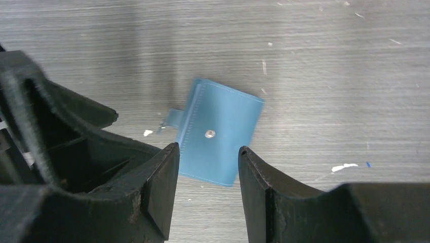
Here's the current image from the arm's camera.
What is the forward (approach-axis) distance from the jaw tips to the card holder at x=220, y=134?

Counting only the direction the gripper points, the card holder at x=220, y=134 is ahead of the jaw tips by 5.6 cm.

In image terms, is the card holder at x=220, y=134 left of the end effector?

Nope

